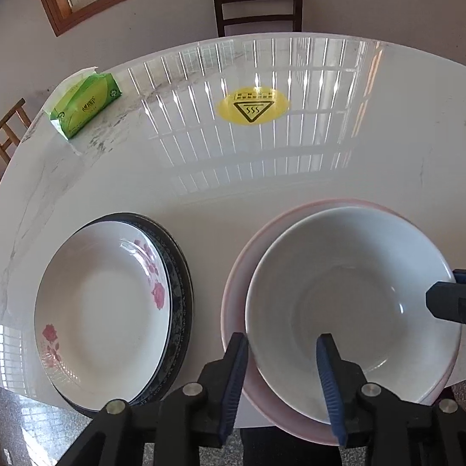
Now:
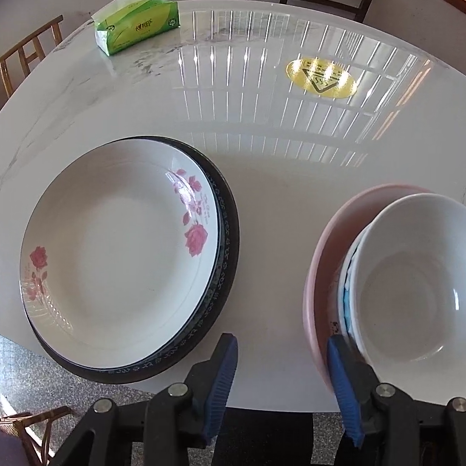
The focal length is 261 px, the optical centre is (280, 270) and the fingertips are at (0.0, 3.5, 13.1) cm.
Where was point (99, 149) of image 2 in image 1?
[73, 238]
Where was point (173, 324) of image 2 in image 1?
[153, 367]
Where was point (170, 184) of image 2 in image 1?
[132, 254]
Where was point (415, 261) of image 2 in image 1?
[352, 270]
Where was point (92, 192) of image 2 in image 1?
[78, 273]
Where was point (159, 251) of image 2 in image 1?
[136, 310]
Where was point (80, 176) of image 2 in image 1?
[64, 262]
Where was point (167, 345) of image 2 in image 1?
[151, 383]
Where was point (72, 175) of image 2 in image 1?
[58, 263]
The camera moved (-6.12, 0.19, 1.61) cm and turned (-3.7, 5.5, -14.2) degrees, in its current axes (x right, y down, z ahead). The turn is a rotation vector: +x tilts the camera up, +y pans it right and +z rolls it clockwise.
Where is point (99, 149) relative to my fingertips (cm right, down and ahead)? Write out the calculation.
In image 1: (73, 238)
Lens distortion: too large to triangulate
Depth ≈ 15.7 cm
Right of the camera ≈ -14.7 cm
Down from the camera ≈ -9.8 cm
From the fingertips = (right, down, depth) - fingertips = (-14.7, -9.8, 15.7) - (0.0, 3.5, 13.1) = (-14.7, -13.3, 2.6) cm
Between the fingers? no
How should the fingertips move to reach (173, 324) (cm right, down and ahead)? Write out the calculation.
In image 1: (153, 367)
Lens distortion: too large to triangulate
Depth ≈ 14.8 cm
Right of the camera ≈ -6.6 cm
Down from the camera ≈ 3.3 cm
From the fingertips = (right, down, depth) - fingertips = (-6.6, 3.3, 14.8) - (0.0, 3.5, 13.1) = (-6.6, -0.2, 1.7) cm
Between the fingers? no
